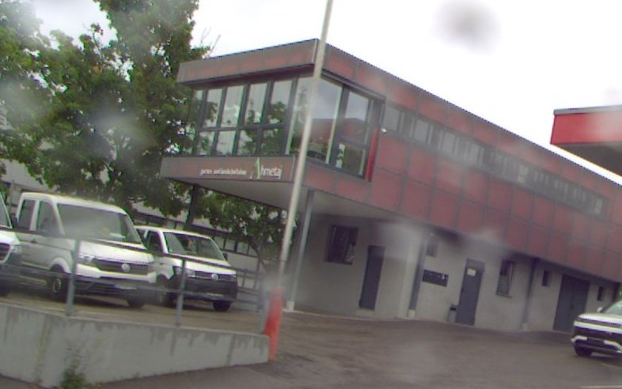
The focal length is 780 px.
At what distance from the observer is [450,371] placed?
13.8m

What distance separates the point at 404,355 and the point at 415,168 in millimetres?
9373

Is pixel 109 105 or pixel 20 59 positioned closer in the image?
pixel 20 59

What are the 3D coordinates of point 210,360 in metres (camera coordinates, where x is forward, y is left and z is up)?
(10.23, 1.26, -2.06)

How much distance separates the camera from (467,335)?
72.1 ft

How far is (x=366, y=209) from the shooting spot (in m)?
23.7

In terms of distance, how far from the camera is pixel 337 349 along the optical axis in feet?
47.6

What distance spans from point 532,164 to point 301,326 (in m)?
12.2

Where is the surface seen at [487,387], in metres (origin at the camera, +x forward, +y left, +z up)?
(12.31, -2.87, -3.02)

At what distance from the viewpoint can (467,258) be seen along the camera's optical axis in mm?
25744

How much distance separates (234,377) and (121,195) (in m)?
20.7

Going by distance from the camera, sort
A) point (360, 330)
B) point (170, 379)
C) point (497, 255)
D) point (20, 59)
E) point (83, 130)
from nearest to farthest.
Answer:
1. point (170, 379)
2. point (360, 330)
3. point (20, 59)
4. point (497, 255)
5. point (83, 130)

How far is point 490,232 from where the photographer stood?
25.7 meters

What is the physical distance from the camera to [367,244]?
26.0 meters

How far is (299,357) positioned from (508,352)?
8.47 m

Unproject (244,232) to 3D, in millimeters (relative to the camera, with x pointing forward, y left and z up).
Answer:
(35457, 2805, -1629)

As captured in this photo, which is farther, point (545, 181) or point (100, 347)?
point (545, 181)

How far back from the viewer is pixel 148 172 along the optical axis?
3147 cm

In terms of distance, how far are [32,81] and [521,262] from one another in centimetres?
1653

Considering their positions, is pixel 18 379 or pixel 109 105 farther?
pixel 109 105

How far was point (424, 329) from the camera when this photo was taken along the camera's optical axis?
72.7ft

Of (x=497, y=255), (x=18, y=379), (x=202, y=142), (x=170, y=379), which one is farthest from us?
(x=202, y=142)

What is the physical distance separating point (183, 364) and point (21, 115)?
15293 mm
